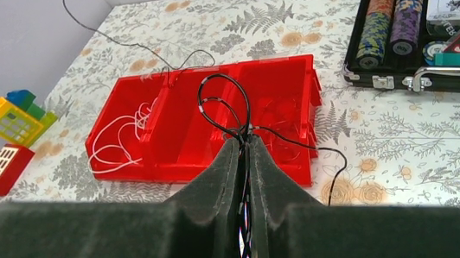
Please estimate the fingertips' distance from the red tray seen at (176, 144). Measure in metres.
0.42
